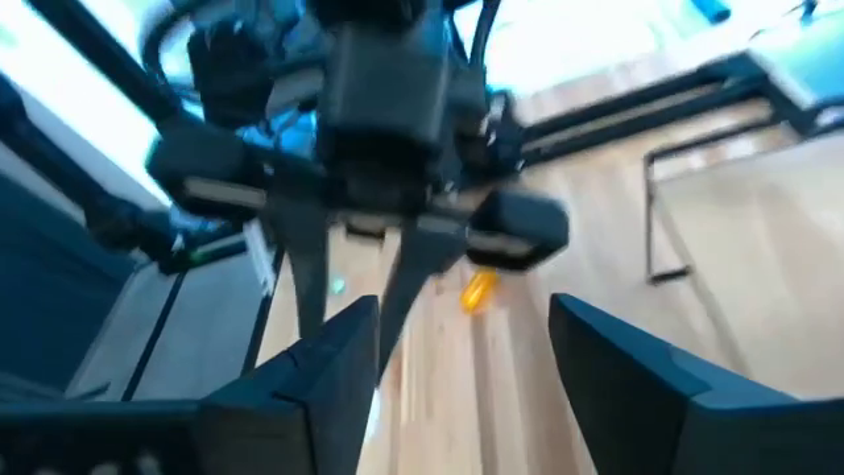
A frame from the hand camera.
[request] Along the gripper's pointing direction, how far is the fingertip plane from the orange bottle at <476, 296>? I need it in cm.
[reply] Around 36 centimetres.
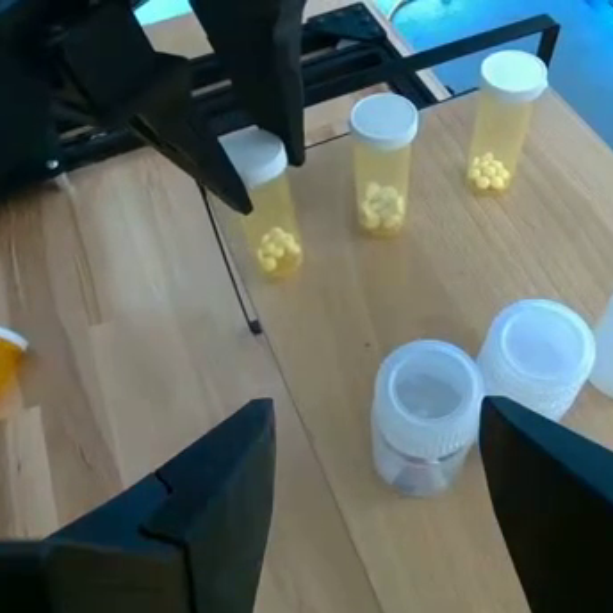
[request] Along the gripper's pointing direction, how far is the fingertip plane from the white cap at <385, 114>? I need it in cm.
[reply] Around 15 centimetres.
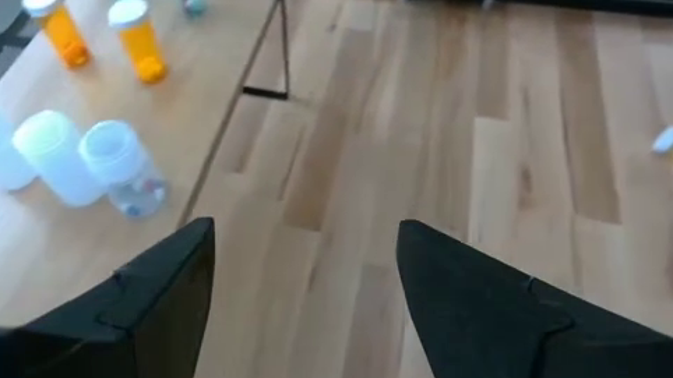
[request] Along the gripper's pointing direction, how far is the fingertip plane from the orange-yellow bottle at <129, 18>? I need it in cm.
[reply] Around 22 centimetres.
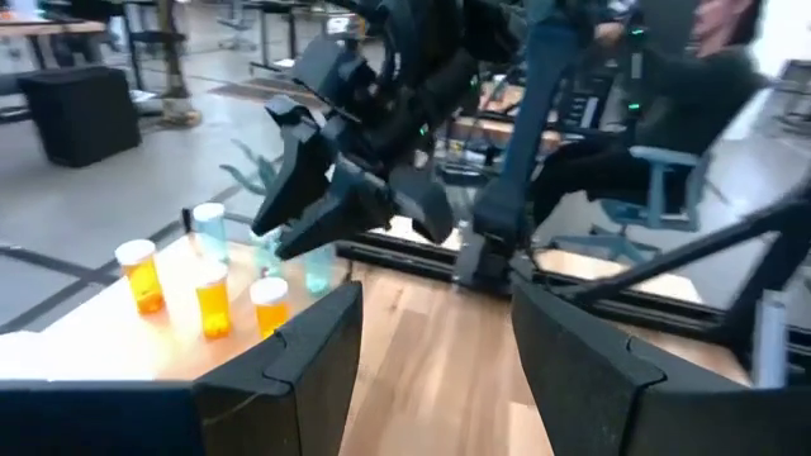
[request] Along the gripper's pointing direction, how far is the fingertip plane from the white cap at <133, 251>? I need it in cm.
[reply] Around 21 centimetres.
